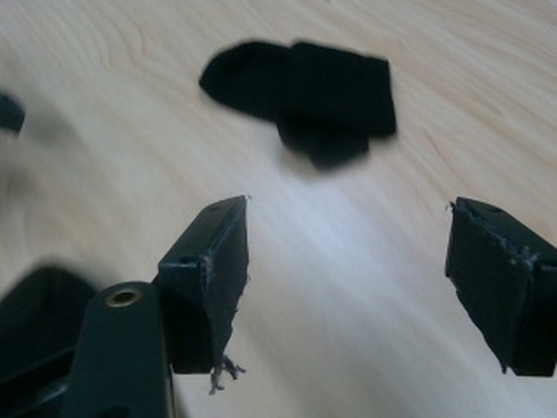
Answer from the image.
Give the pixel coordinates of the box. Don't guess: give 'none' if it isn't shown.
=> none
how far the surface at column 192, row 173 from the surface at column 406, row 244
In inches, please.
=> 5.3
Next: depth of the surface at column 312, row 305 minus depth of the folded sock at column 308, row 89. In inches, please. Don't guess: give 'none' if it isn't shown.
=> -1.6
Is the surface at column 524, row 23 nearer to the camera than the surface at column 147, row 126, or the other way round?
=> surface at column 147, row 126
